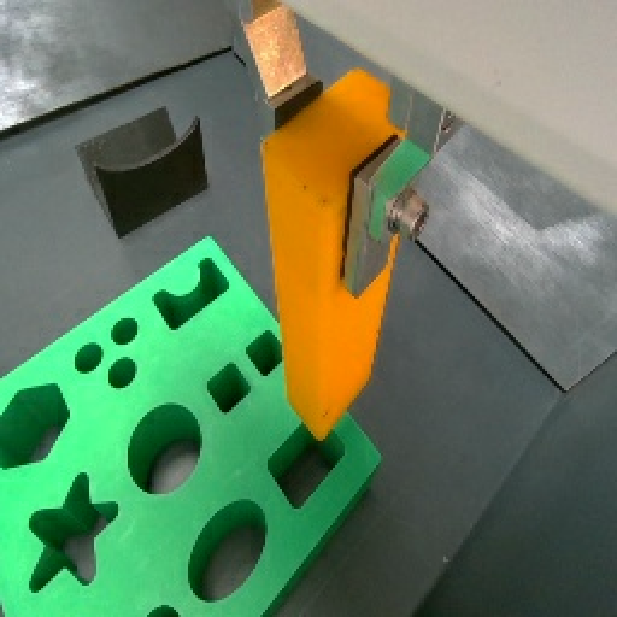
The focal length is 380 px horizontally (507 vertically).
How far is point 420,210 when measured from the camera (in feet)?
0.355

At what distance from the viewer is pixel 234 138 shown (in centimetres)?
54.2

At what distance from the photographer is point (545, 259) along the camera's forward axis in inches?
15.24

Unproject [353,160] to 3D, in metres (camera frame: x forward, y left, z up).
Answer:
(0.123, -0.017, 0.037)

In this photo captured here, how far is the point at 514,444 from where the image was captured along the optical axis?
0.344m

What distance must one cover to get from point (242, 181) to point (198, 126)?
8.1 centimetres

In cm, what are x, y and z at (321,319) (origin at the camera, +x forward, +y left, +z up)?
(15.5, -0.8, -0.3)

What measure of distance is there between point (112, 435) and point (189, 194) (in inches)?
10.45

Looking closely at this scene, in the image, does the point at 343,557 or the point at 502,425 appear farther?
the point at 502,425

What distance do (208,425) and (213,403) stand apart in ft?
0.045

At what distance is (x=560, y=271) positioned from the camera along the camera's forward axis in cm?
38.0

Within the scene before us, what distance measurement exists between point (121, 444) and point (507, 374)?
35.7 cm

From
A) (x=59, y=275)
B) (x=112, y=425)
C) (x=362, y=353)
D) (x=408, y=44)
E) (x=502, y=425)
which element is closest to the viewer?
(x=408, y=44)

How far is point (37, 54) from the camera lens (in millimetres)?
523

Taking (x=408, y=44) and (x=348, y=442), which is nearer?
(x=408, y=44)

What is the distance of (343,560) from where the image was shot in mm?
292

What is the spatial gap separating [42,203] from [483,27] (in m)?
0.531

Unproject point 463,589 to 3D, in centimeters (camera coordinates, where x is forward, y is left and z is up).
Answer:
(25.6, -11.1, -14.3)

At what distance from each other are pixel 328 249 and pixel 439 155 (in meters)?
0.379

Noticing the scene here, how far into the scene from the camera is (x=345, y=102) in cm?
13.7

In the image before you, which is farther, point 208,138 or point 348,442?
point 208,138

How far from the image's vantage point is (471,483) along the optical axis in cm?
32.6

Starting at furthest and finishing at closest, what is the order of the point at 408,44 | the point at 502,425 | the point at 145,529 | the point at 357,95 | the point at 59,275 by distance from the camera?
the point at 59,275 → the point at 502,425 → the point at 145,529 → the point at 357,95 → the point at 408,44
